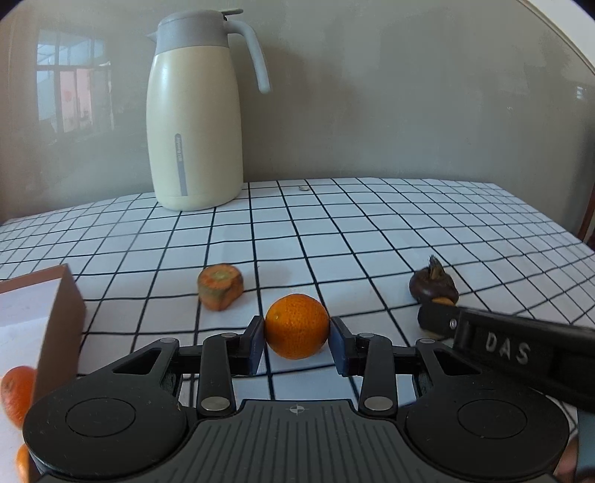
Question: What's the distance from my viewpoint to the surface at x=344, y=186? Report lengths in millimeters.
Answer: Around 418 mm

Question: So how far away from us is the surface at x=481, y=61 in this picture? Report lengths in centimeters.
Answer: Around 37.6 cm

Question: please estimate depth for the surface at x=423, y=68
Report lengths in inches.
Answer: Around 15.1 in

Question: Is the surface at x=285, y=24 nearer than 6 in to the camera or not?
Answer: No

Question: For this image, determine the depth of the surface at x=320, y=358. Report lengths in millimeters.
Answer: Around 161 mm

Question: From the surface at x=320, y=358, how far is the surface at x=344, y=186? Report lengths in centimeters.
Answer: Around 31.4 cm

